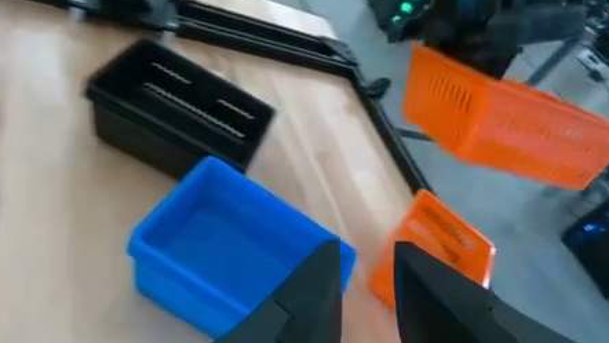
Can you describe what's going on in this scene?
Several open plastic containers in blue, black and orange are seen on and around a light wooden table. Dark gripper fingers reach in from the bottom edge, near the blue one. In the blurry background, a dark device with a small green light is next to another orange basket above a grey floor.
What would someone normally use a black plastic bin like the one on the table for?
It is normally used for storing or carrying small items.
Which way, and how far, should the hand shift sideways to be centered on the blue basket at (228, 258)? Roughly is fine. Write numbers in words.
Nine centimetres left.
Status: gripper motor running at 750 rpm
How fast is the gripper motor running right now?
The gripper motor is running at 750 rpm.
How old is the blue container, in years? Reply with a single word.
Unknown
